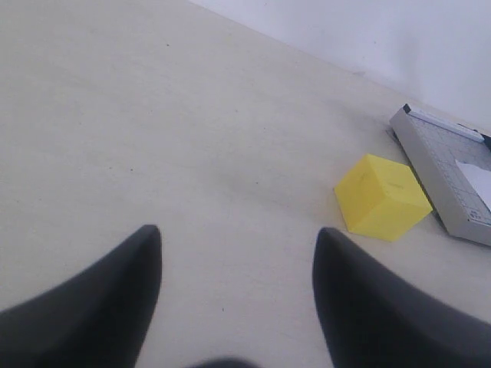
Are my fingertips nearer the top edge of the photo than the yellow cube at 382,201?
No
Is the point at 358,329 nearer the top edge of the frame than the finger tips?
No
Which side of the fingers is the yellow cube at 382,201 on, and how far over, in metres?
Right 0.138 metres
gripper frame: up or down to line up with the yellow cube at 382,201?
Down
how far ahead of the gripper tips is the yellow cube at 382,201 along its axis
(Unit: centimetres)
21.4 centimetres
